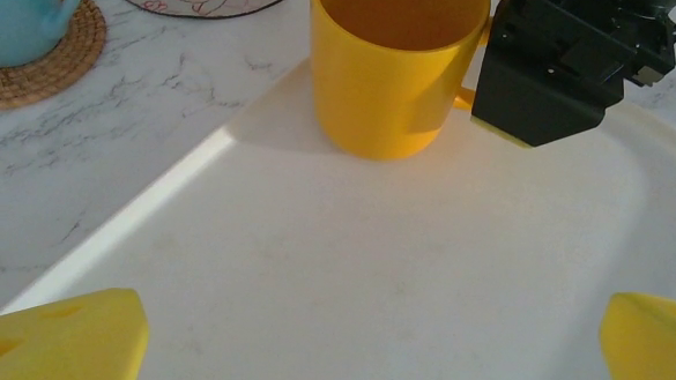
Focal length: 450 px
Prompt: If the gripper moves 0.05 m in the direction it points, is it still short of the cup, or not?
Response: Yes

Prompt: Is the tray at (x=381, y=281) still farther away than 0.069 m along the line the tool tip is pointing?
Response: Yes

Prompt: how far left right up down to get on the cup
Reply in plain English.
Response: 0.005 m to the right and 0.027 m up, then it's aligned.

Prompt: How much left-right adjustment before the fingers are lined up with the tray? Tell me briefly.
Response: Best guess: 0.004 m to the right.

